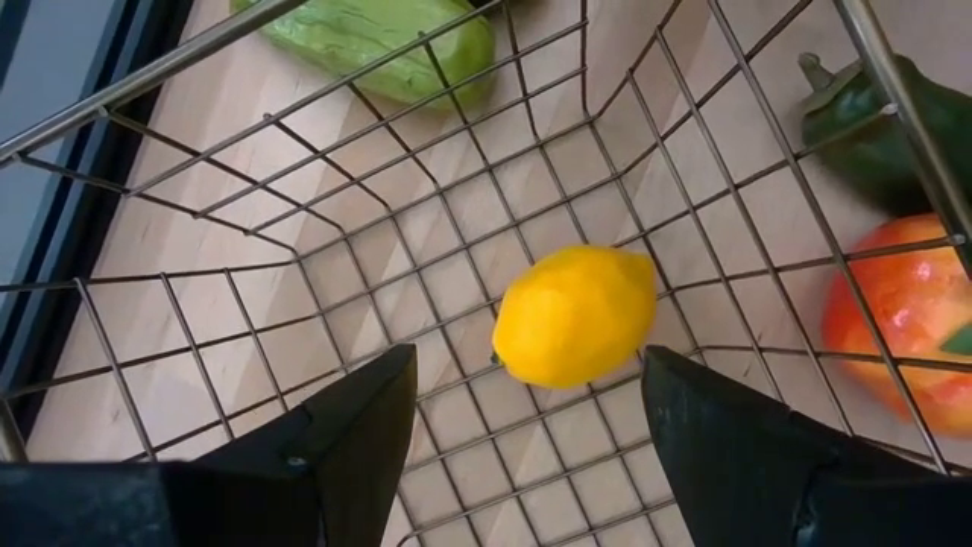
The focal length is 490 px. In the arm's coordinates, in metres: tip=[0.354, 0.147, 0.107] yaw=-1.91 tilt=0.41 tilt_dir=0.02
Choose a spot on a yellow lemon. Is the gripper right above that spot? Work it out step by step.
Yellow lemon: pixel (576, 318)
Going straight down, the gripper lands at: (549, 335)
Gap right in the image ≈ 0.009 m
Gap up in the image ≈ 0.006 m
Image right, in the arm's axes = (cos(yaw), sin(yaw)) = (cos(-1.91), sin(-1.91)) = (-0.333, -0.943)
Image up, in the arm's axes = (-sin(yaw), cos(yaw)) = (0.943, -0.333)
Move = gap right × image right + gap up × image up = 0.009 × (-0.333, -0.943) + 0.006 × (0.943, -0.333) = (0.003, -0.010) m
Goal = tip + move = (0.354, 0.147) + (0.003, -0.010) = (0.357, 0.137) m
Distance to move = √(0.003² + (-0.010)²) = 0.010 m
Lined up (within 0.02 m)? 0.010 < 0.02, so yes
